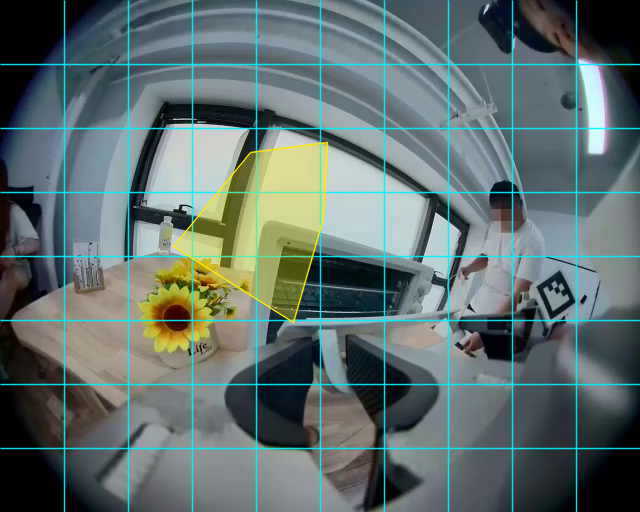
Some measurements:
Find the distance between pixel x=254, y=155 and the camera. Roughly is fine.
approximately 83 centimeters

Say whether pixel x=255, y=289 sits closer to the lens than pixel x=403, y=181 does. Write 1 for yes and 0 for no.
1

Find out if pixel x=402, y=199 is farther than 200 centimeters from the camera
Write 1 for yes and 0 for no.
0

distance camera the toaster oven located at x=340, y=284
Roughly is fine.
approximately 28 centimeters

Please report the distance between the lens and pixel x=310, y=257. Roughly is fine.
approximately 24 centimeters

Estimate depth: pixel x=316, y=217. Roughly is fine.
approximately 111 centimeters

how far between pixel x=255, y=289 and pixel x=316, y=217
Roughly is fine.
approximately 98 centimeters

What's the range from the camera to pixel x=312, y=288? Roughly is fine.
approximately 25 centimeters

